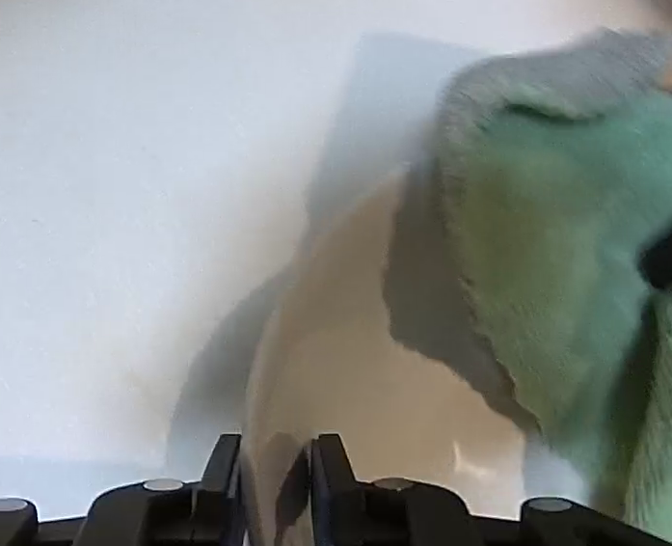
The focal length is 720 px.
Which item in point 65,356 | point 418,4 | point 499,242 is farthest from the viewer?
point 418,4

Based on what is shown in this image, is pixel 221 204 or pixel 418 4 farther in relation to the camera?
pixel 418 4

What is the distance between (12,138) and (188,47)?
0.300 feet

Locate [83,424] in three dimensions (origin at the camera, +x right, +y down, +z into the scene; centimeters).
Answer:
(-8.6, 5.2, 23.4)

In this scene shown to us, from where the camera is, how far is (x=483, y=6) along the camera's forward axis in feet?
1.073

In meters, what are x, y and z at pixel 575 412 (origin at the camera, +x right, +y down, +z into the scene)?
(0.069, 0.039, 0.197)

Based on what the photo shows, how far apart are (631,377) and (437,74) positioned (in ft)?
0.537

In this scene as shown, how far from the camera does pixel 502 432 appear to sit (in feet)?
0.725

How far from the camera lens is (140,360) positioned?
0.246 meters

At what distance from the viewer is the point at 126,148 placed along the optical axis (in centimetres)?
29.3

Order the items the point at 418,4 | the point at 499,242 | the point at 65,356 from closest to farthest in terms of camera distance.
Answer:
the point at 499,242, the point at 65,356, the point at 418,4

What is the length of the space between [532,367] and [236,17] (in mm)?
222

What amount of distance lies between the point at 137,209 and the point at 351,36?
12.7 centimetres

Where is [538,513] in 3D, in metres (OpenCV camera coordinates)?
(0.029, 0.034, 0.096)

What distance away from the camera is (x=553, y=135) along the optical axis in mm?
197

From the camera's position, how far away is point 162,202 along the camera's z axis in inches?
10.98

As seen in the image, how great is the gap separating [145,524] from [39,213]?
0.218 metres

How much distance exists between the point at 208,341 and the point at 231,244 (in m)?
0.040

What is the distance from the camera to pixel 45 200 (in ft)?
0.925

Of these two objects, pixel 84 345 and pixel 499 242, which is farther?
pixel 84 345

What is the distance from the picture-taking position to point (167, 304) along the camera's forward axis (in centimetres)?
25.7

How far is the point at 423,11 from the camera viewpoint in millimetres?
327
